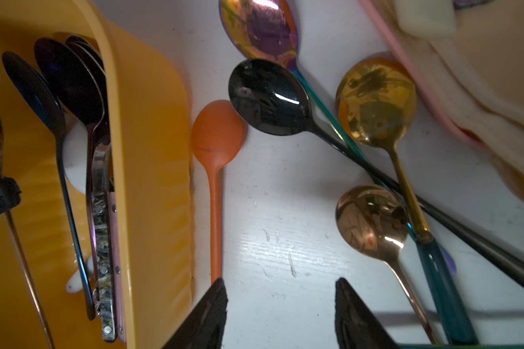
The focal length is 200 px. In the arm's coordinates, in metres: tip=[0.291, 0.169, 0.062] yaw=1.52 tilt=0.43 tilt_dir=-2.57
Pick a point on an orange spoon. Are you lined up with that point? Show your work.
Orange spoon: at (215, 134)
Spot straight below the gripper: (296, 240)
Error right in the picture ≈ -0.055 m
Error up in the picture ≈ 0.069 m
Picture right, in the arm's axes = (cos(yaw), sin(yaw)) = (cos(1.52), sin(1.52)) = (0.051, 0.999)
Picture up, in the arm's axes = (-sin(yaw), cos(yaw)) = (-0.999, 0.051)
Move = error right * picture right + error up * picture up = -0.055 * (0.051, 0.999) + 0.069 * (-0.999, 0.051) = (-0.072, -0.051) m
New position = tip + move = (0.291, 0.169) + (-0.072, -0.051) = (0.219, 0.118) m
Length of the move = sqrt((-0.072)^2 + (-0.051)^2) = 0.088 m
Lined up (within 0.02 m)? 0.088 >= 0.02, so no
